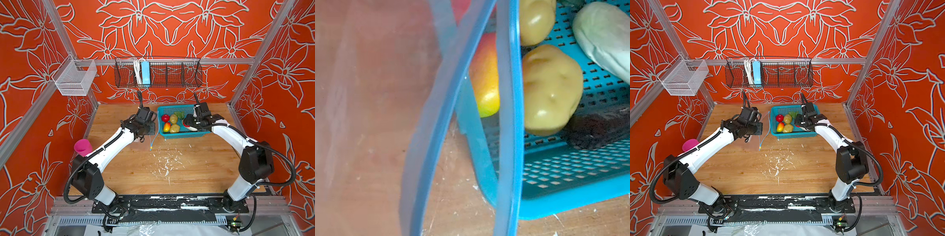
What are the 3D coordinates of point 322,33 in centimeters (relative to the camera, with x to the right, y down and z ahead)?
(-16.1, -8.5, 28.3)

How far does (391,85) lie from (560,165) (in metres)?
0.182

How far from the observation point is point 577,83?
30.2cm

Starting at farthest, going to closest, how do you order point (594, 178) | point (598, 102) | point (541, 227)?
point (598, 102), point (541, 227), point (594, 178)

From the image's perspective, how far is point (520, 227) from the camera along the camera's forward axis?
30.7 centimetres

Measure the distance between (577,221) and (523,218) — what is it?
156mm

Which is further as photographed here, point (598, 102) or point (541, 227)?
point (598, 102)

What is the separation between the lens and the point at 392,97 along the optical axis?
0.293 m

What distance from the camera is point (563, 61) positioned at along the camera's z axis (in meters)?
0.302

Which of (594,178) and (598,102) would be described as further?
(598,102)

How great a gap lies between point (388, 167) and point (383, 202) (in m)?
0.034

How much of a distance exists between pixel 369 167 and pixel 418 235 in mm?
206

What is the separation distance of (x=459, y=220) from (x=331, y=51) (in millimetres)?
213

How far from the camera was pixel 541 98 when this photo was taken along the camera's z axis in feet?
0.935

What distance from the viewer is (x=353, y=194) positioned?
0.257 metres

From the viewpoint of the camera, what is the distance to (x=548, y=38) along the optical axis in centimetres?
37.2

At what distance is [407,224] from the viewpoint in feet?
0.308

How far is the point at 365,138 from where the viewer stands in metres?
0.274

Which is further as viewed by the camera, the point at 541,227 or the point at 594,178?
the point at 541,227

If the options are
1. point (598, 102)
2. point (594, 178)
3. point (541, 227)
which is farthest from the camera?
point (598, 102)

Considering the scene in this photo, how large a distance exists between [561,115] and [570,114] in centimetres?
1.3

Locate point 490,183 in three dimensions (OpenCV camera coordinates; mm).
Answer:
(10, 42, 196)

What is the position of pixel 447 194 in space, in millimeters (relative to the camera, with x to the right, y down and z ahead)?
(-27, 74, 289)
